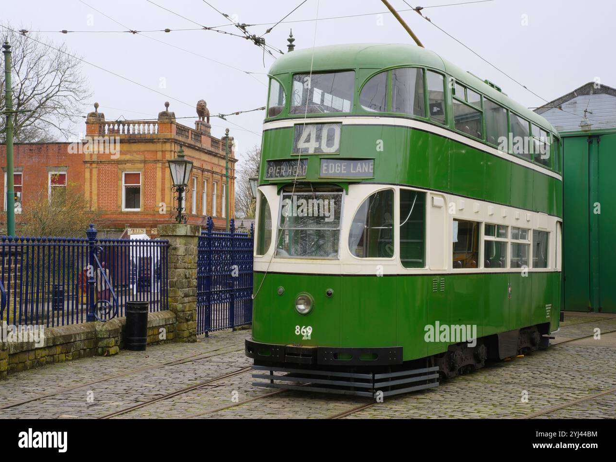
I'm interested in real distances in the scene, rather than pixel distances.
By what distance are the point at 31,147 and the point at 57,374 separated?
114ft

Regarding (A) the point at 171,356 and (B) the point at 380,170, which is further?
(A) the point at 171,356

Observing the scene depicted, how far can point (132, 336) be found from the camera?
46.4ft

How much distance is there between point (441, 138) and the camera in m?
10.8

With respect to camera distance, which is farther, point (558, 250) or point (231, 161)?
point (231, 161)

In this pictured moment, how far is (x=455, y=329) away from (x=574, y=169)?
1411cm

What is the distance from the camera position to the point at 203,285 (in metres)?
16.8

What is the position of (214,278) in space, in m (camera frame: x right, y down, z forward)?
(-2.05, 1.04, 17.30)

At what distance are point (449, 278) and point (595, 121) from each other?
95.0ft

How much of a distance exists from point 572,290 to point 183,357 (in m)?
14.1

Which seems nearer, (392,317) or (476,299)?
(392,317)

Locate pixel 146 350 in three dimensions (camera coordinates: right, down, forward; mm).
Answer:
(-2948, 2186, 14414)

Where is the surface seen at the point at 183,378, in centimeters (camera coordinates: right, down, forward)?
(-184, 217, 1161)

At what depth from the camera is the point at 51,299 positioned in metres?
12.3

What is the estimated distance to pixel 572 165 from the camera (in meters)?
23.7

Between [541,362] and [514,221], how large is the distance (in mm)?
2589

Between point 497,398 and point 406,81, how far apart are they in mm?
4291

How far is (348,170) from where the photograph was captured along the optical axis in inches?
388

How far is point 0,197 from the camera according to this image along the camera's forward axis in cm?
4409

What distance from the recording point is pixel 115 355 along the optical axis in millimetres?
13625

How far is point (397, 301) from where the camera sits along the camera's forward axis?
9.92 meters
